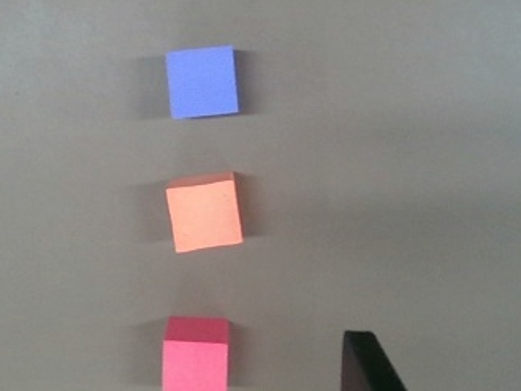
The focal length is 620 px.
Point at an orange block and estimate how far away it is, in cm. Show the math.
Location: (206, 214)
Opposite edges: (199, 178), (211, 248)
Size in pixels = sqrt((211 - 199)**2 + (248 - 178)**2) = 71 px
Physical size ~ 6.4 cm
Distance = focal length * physical size / size in pixels = 620 * 6.4 / 71 = 55.9 cm
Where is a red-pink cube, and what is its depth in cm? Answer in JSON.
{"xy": [195, 361], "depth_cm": 57.5}
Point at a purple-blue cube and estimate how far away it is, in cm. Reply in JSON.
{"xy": [203, 81], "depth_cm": 55.2}
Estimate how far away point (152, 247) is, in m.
0.626
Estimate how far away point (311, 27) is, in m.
0.602
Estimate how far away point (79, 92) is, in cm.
61.4
